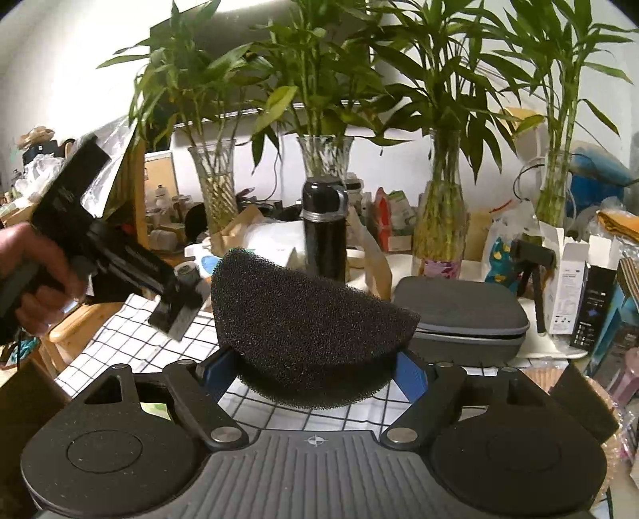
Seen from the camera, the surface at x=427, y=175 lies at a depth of 939 millimeters.
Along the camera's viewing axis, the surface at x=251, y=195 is 1192 millimeters out.
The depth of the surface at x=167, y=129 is 537 millimeters.
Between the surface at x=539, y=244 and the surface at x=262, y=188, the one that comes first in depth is the surface at x=539, y=244.
